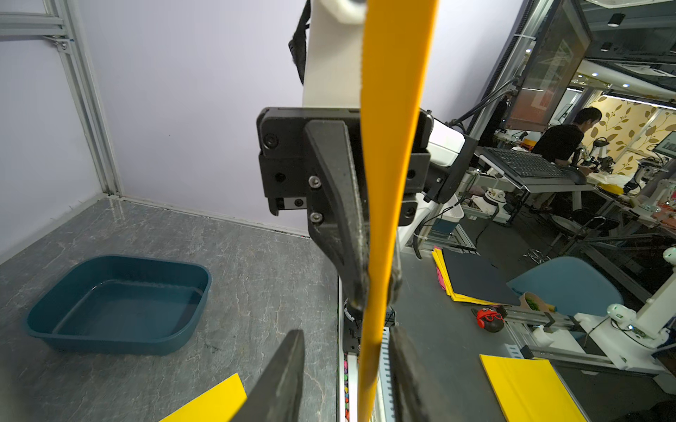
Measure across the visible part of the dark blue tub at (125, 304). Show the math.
Actual size ≈ 18.0 cm
Opposite edges: (115, 353), (120, 255)
Size in the image = √((120 − 115)² + (353 − 255)²) = 98 px
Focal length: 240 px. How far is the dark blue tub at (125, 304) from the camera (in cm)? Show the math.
Depth = focal length × actual size / size in the image = 240 × 18.0 / 98 = 44.1 cm
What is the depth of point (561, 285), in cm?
116.7
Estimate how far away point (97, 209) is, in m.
0.650
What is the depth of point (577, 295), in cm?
109.6
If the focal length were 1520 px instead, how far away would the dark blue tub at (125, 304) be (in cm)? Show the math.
Depth = focal length × actual size / size in the image = 1520 × 18.0 / 98 = 279.2 cm
